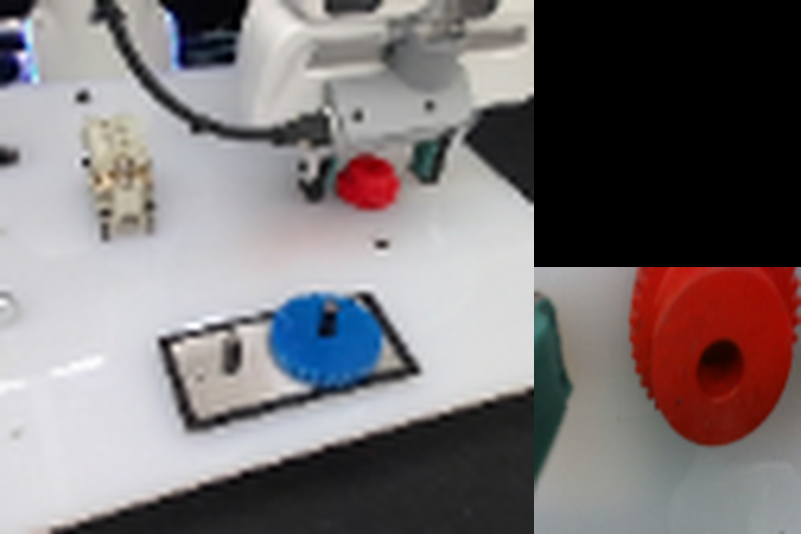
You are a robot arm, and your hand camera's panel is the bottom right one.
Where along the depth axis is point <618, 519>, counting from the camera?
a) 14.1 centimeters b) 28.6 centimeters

b

